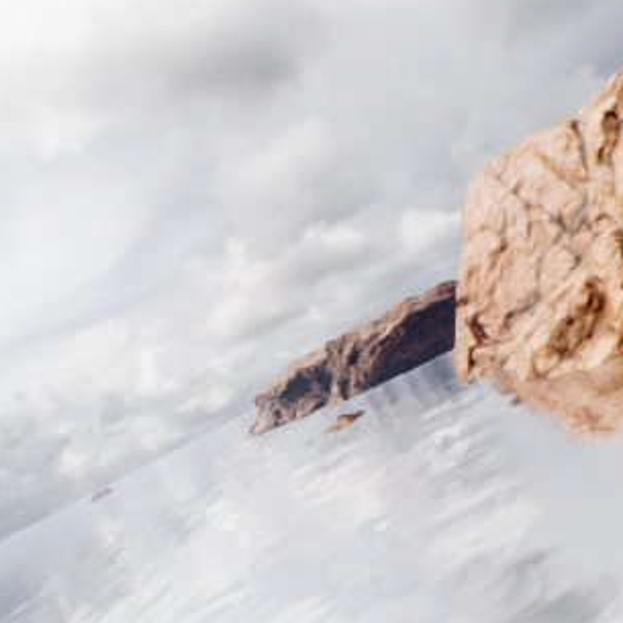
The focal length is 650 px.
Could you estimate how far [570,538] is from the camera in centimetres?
3112

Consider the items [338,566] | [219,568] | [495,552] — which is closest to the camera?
[495,552]

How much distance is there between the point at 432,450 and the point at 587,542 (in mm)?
33735

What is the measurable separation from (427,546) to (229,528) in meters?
42.3

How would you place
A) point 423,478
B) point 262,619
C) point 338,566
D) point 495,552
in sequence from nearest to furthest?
point 495,552, point 262,619, point 338,566, point 423,478

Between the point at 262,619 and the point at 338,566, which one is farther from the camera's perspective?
the point at 338,566

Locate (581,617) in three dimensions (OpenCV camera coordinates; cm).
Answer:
(1017, 1170, 2421)

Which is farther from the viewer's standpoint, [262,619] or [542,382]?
[542,382]

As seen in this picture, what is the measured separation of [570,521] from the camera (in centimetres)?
3286

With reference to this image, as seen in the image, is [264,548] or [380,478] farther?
[380,478]

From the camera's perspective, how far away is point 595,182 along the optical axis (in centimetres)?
7758

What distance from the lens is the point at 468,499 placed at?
4391 centimetres

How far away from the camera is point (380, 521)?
48654 mm

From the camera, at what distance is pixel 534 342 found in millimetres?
73191

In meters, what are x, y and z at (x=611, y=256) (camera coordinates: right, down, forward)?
(24.53, -4.20, 55.30)

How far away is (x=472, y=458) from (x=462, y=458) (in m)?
1.72

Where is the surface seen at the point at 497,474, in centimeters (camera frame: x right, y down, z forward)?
(1309, 1180, 4603)

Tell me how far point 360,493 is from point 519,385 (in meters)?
24.3

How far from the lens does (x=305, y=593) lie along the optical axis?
41.4 metres

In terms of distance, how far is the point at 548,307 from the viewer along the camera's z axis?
7519 centimetres

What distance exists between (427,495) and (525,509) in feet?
42.3

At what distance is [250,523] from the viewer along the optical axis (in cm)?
7230

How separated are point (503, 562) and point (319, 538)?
2331cm
